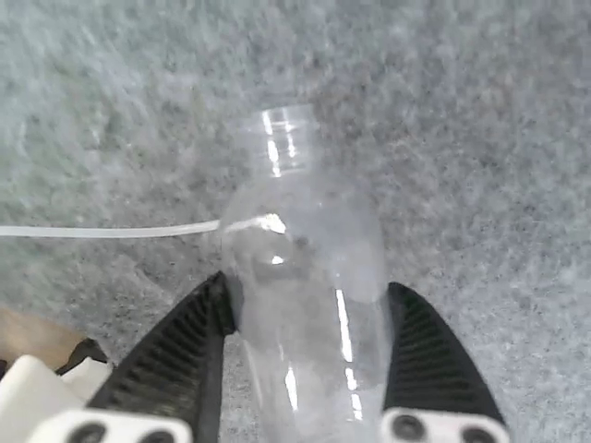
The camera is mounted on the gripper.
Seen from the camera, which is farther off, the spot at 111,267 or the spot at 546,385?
spot at 546,385

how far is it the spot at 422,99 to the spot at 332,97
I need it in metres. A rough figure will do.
0.03

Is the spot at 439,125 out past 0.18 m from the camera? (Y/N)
N.

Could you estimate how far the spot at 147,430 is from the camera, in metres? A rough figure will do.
0.07

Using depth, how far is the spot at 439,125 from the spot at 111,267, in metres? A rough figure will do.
0.12

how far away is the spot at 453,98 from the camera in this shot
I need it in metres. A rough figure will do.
0.14

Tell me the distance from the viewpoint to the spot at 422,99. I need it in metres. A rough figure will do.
0.14

